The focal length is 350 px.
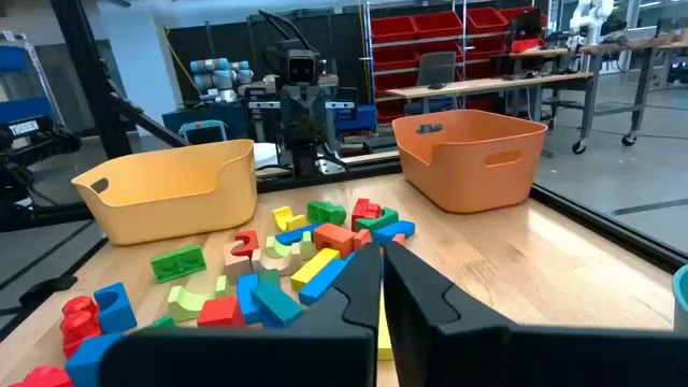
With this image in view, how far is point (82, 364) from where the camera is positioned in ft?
0.832

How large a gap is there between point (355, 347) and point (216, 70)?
2910 millimetres

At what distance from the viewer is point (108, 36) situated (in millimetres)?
4051

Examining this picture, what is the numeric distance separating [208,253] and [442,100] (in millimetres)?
3514

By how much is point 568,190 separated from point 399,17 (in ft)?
8.504

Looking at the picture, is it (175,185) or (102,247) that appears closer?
(102,247)

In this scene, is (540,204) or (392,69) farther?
(392,69)

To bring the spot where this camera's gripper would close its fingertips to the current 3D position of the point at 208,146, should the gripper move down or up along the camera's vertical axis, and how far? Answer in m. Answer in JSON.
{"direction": "up", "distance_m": 0.114}

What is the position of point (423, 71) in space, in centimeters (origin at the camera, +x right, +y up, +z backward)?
(76.7, 123.7, -348.2)

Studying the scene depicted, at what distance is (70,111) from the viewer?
154.32 inches

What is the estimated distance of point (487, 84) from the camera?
3174 millimetres

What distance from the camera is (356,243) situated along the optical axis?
454 millimetres

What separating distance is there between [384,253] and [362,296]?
0.096ft

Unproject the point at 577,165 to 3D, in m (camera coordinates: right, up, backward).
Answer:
(1.937, 0.253, -2.899)

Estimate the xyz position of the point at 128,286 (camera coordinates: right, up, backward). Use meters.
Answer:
(-0.286, -0.120, -0.455)

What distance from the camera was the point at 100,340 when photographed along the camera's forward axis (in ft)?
0.908

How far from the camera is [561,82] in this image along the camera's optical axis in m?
3.173

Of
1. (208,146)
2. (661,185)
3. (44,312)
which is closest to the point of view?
(44,312)

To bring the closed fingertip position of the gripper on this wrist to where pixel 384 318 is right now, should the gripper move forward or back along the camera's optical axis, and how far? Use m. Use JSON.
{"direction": "forward", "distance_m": 0.211}

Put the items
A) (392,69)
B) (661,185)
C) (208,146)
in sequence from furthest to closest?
1. (392,69)
2. (661,185)
3. (208,146)

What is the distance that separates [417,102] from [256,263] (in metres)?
3.355

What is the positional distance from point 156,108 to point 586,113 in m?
4.696

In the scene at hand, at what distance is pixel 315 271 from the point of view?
41.5 centimetres

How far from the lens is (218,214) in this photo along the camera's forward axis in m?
0.569

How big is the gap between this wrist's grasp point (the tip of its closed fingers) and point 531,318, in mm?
290

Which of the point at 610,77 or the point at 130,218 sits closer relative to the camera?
the point at 130,218

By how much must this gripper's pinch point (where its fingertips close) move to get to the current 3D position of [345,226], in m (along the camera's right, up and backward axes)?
(-0.012, -0.030, -0.444)
